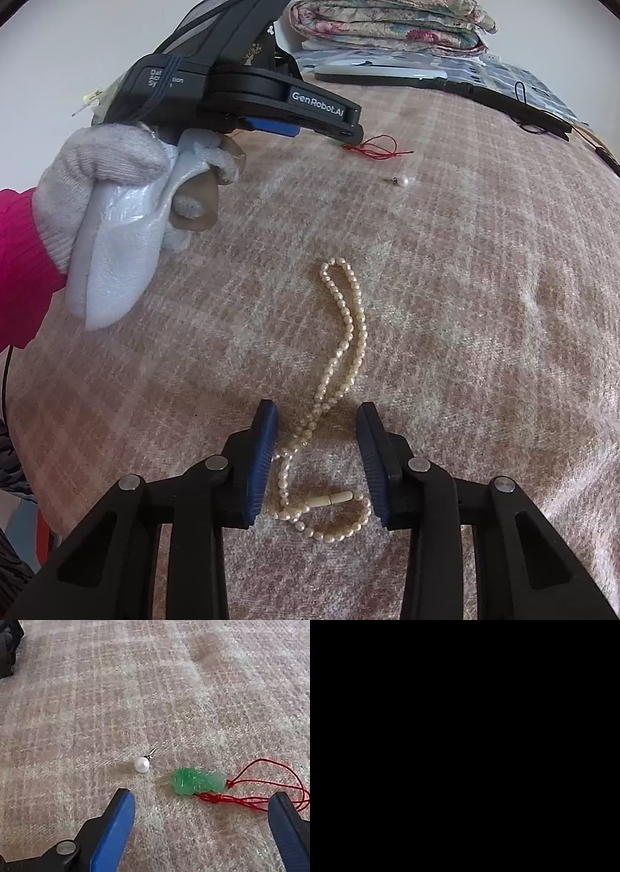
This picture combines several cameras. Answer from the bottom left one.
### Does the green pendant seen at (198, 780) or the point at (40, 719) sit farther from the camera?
point at (40, 719)

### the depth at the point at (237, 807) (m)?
0.139

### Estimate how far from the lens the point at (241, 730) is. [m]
0.169

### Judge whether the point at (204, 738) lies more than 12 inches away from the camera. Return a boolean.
False

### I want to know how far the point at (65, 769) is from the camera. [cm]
15.9

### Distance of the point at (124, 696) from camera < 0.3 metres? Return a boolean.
True

